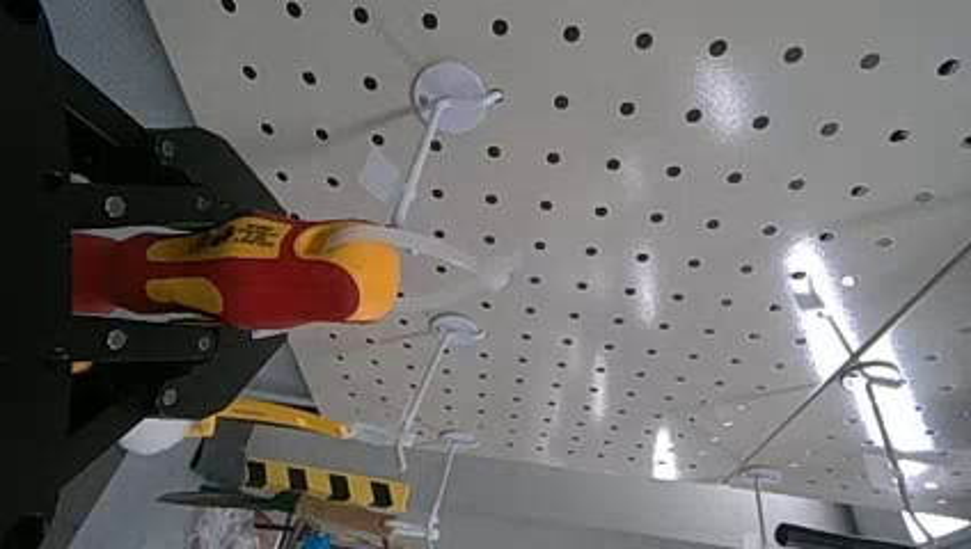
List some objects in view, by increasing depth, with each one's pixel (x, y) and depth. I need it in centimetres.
1. white pegboard hook: [450, 97]; 22.2 cm
2. white pegboard: [662, 174]; 24.0 cm
3. yellow tool: [255, 410]; 30.0 cm
4. white pegboard hook: [873, 374]; 33.2 cm
5. white pegboard hook: [452, 330]; 34.9 cm
6. white pegboard hook: [759, 474]; 45.5 cm
7. white pegboard hook: [454, 440]; 47.7 cm

